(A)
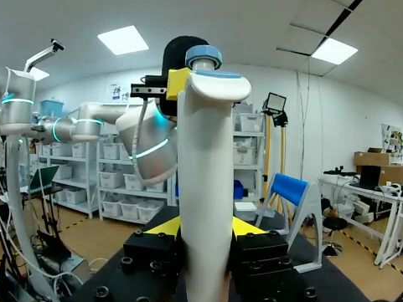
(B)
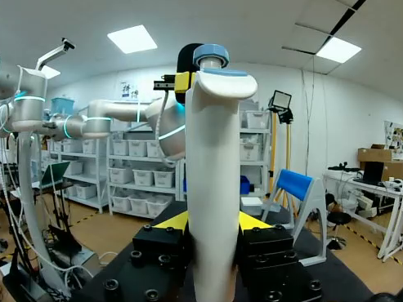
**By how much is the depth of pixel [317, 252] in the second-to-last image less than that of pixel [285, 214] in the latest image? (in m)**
0.42 m

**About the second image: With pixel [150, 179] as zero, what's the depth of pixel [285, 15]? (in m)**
roughly -1.03 m

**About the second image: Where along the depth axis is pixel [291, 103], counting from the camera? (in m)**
roughly 2.56 m

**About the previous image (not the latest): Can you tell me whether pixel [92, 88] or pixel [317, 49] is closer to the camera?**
pixel [317, 49]

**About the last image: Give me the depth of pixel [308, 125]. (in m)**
roughly 2.51 m

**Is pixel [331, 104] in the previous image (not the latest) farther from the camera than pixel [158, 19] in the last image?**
yes

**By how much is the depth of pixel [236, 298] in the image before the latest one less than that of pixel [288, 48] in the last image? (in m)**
1.71 m

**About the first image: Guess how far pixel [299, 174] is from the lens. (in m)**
roughly 2.57 m

